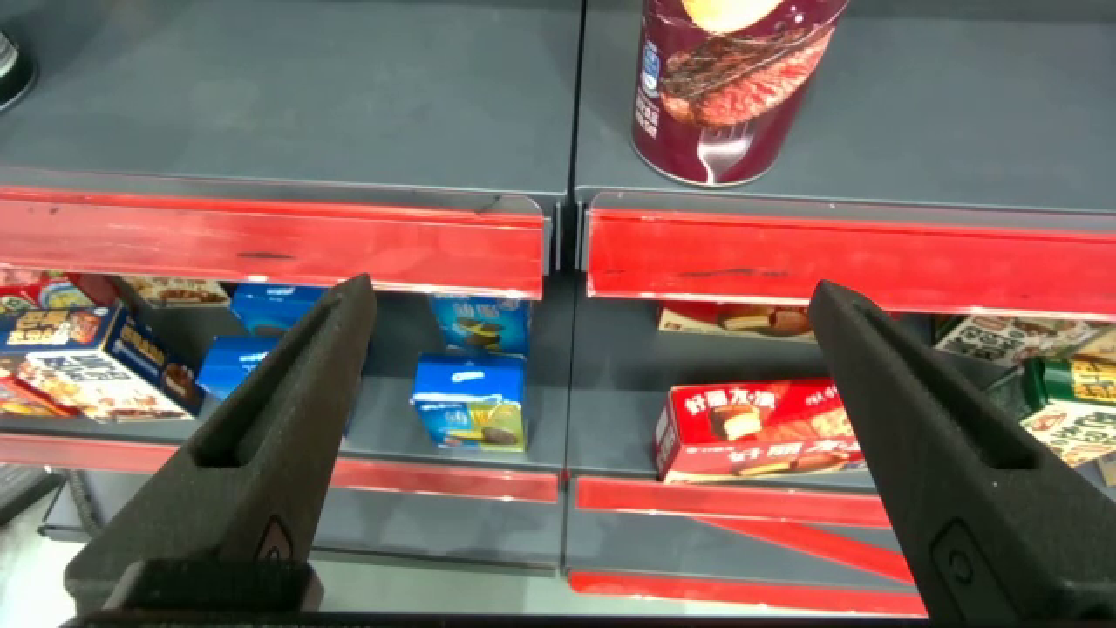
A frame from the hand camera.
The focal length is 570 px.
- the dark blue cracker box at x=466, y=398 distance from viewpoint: 0.472 m
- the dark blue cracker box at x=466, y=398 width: 0.092 m
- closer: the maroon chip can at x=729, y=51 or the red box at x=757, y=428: the maroon chip can
